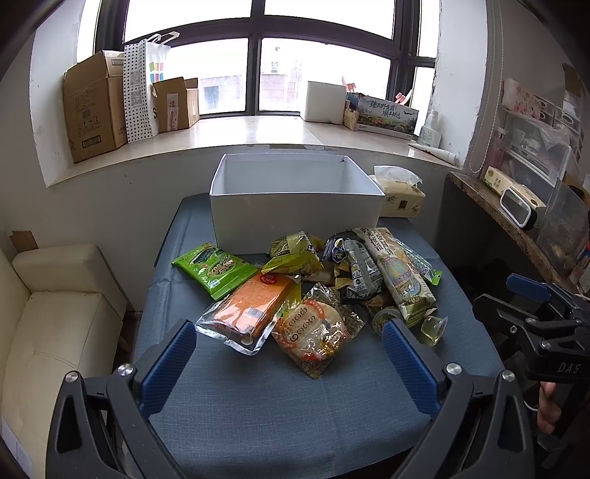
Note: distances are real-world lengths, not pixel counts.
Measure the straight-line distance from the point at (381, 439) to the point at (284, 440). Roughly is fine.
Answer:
Looks like 0.11 metres.
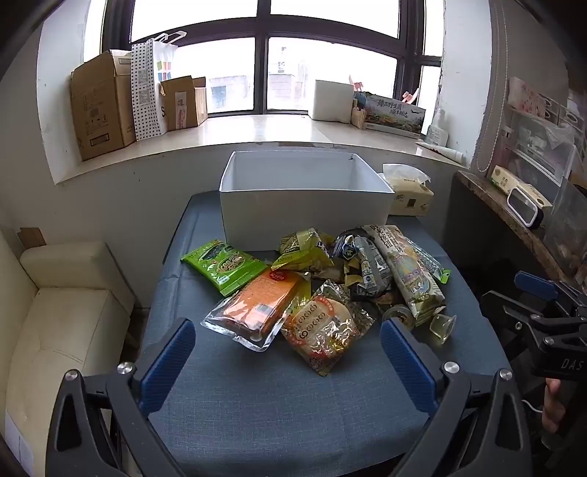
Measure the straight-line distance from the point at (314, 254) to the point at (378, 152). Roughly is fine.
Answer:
Looks like 0.41 metres.
